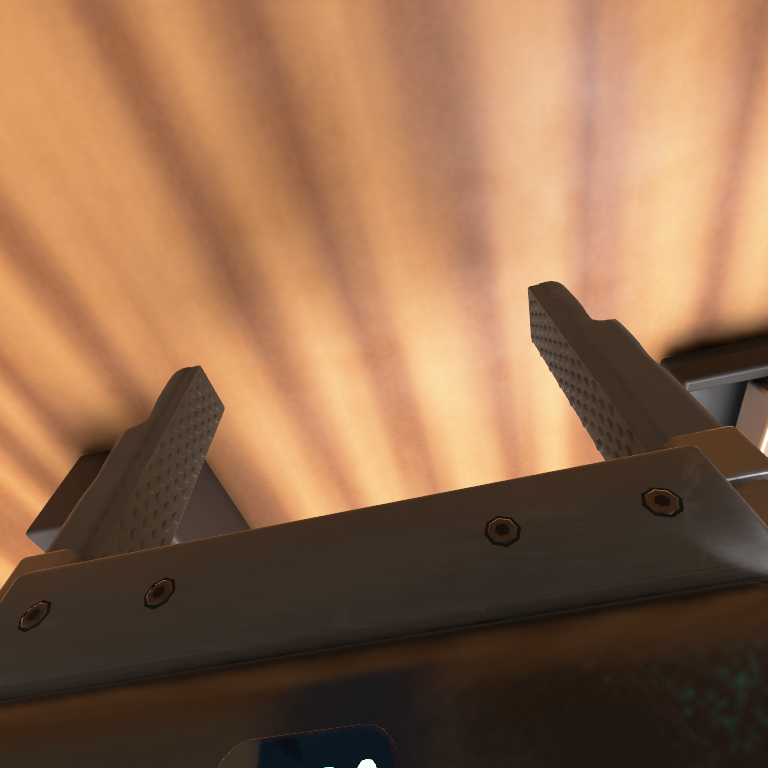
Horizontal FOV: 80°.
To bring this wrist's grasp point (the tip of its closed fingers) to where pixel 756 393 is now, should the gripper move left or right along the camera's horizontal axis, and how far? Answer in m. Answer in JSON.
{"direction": "right", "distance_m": 0.152}

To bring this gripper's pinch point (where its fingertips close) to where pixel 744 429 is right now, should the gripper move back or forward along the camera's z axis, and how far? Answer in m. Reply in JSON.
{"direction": "forward", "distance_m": 0.035}

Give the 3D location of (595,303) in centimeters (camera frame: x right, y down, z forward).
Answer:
(8.4, -3.2, 18.0)

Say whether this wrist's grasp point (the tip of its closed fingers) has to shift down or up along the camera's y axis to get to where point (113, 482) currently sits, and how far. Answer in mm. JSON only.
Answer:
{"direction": "down", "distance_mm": 35}

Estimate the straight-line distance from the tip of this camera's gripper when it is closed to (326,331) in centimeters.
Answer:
3.4

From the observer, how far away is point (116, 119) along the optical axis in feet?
0.452

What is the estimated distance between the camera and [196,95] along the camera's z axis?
0.443 feet

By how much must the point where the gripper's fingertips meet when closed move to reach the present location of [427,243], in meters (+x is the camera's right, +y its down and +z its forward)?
(0.022, -0.040, 0.009)

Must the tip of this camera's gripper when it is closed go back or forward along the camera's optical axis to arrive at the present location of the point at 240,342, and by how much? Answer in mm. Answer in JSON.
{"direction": "forward", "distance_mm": 30}

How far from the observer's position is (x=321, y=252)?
0.164 m

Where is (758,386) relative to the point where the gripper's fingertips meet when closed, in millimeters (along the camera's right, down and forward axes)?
(153, 12, 23)

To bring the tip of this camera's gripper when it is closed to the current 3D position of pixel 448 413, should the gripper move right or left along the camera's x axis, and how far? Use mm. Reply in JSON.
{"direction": "right", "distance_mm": 36}

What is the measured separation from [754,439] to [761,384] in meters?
0.024

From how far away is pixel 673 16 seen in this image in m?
0.128

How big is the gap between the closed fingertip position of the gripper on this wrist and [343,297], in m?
0.031

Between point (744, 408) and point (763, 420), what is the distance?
1.0 centimetres

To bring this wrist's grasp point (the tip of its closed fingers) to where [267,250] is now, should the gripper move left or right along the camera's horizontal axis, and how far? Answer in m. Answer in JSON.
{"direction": "left", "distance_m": 0.035}

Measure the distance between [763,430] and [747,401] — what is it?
0.041 feet

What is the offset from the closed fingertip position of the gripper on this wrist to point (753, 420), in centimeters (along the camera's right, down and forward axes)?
(15.5, 2.6, 2.8)

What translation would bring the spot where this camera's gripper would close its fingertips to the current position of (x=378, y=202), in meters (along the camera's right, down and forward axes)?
(0.005, -0.051, 0.000)
